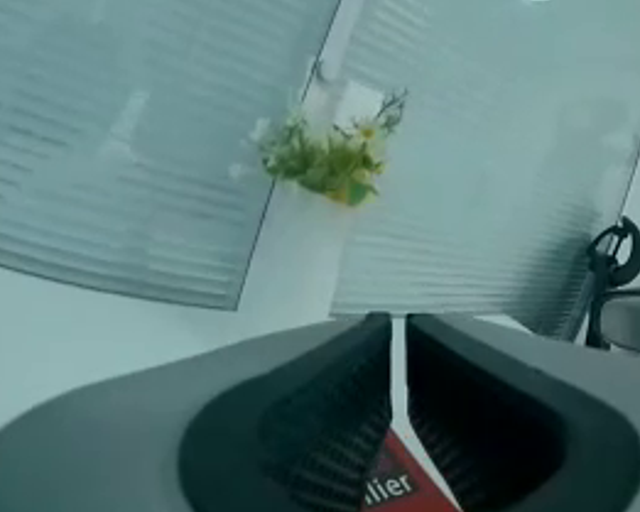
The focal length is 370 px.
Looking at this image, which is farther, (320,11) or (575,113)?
(575,113)

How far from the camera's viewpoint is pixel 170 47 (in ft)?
1.312

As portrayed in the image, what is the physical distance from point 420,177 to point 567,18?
51.6 cm

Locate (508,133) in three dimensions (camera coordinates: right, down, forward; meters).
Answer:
(0.379, -0.233, 0.650)

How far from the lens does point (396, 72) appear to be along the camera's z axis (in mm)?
516

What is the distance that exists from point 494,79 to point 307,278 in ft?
1.664

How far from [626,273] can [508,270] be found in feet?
1.088

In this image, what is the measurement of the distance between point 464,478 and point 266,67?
482 millimetres

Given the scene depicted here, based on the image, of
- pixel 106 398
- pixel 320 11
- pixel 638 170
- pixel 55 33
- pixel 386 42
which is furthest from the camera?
pixel 638 170

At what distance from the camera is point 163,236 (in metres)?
0.507

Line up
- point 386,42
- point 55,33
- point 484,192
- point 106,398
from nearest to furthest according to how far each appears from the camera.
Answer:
point 106,398
point 55,33
point 386,42
point 484,192

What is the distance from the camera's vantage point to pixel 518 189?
0.729 m

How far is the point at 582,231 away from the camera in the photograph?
0.901 m

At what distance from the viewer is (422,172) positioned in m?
0.619

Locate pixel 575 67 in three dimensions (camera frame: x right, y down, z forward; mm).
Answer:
(583, -404, 638)

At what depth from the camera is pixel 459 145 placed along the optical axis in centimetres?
62.2

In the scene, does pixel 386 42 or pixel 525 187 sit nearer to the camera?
pixel 386 42

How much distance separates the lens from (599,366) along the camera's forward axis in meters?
0.068

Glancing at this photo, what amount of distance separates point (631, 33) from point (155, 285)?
49.49 inches

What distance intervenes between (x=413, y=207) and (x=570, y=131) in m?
0.474

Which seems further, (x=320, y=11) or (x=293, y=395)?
(x=320, y=11)

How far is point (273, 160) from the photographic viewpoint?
0.360 m

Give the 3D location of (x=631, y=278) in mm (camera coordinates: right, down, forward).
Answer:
(779, 109, 773)
